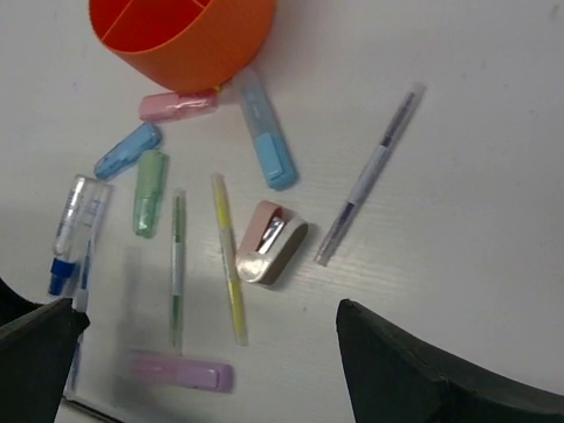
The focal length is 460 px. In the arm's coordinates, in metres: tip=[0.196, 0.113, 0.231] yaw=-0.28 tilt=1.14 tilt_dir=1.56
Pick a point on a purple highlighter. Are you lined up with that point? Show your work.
Purple highlighter: pixel (149, 366)
Where the gripper would land if it went straight down: (369, 328)
Gap right in the picture ≈ -0.196 m
Gap up in the picture ≈ -0.030 m
Picture right, in the arm's axes = (cos(yaw), sin(yaw)) = (cos(-0.28), sin(-0.28)) = (0.961, -0.276)
Picture up, in the arm's axes = (-sin(yaw), cos(yaw)) = (0.276, 0.961)
Move = gap right × picture right + gap up × picture up = -0.196 × (0.961, -0.276) + (-0.030) × (0.276, 0.961) = (-0.197, 0.025) m
Goal = tip + move = (0.196, 0.113) + (-0.197, 0.025) = (-0.001, 0.138) m
Length of the move = √((-0.197)² + 0.025²) = 0.199 m
Lined up (within 0.02 m)? 0.199 ≥ 0.02, so no
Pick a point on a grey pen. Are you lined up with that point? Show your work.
Grey pen: pixel (370, 173)
Where the gripper would land if it went straight down: (369, 328)
Gap right in the picture ≈ 0.010 m
Gap up in the picture ≈ 0.114 m
Picture right, in the arm's axes = (cos(yaw), sin(yaw)) = (cos(-0.28), sin(-0.28)) = (0.961, -0.276)
Picture up, in the arm's axes = (-sin(yaw), cos(yaw)) = (0.276, 0.961)
Move = gap right × picture right + gap up × picture up = 0.010 × (0.961, -0.276) + 0.114 × (0.276, 0.961) = (0.041, 0.107) m
Goal = tip + move = (0.196, 0.113) + (0.041, 0.107) = (0.237, 0.220) m
Length of the move = √(0.041² + 0.107²) = 0.115 m
Lined up (within 0.02 m)? 0.115 ≥ 0.02, so no
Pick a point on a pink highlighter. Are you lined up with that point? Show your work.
Pink highlighter: pixel (162, 108)
Where the gripper would land if it went straight down: (369, 328)
Gap right in the picture ≈ -0.180 m
Gap up in the picture ≈ 0.215 m
Picture right, in the arm's axes = (cos(yaw), sin(yaw)) = (cos(-0.28), sin(-0.28)) = (0.961, -0.276)
Picture up, in the arm's axes = (-sin(yaw), cos(yaw)) = (0.276, 0.961)
Move = gap right × picture right + gap up × picture up = -0.180 × (0.961, -0.276) + 0.215 × (0.276, 0.961) = (-0.114, 0.256) m
Goal = tip + move = (0.196, 0.113) + (-0.114, 0.256) = (0.082, 0.369) m
Length of the move = √((-0.114)² + 0.256²) = 0.280 m
Lined up (within 0.02 m)? 0.280 ≥ 0.02, so no
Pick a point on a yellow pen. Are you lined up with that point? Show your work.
Yellow pen: pixel (217, 179)
Where the gripper would land if it went straight down: (369, 328)
Gap right in the picture ≈ -0.124 m
Gap up in the picture ≈ 0.134 m
Picture right, in the arm's axes = (cos(yaw), sin(yaw)) = (cos(-0.28), sin(-0.28)) = (0.961, -0.276)
Picture up, in the arm's axes = (-sin(yaw), cos(yaw)) = (0.276, 0.961)
Move = gap right × picture right + gap up × picture up = -0.124 × (0.961, -0.276) + 0.134 × (0.276, 0.961) = (-0.082, 0.163) m
Goal = tip + move = (0.196, 0.113) + (-0.082, 0.163) = (0.114, 0.276) m
Length of the move = √((-0.082)² + 0.163²) = 0.182 m
Lined up (within 0.02 m)? 0.182 ≥ 0.02, so no
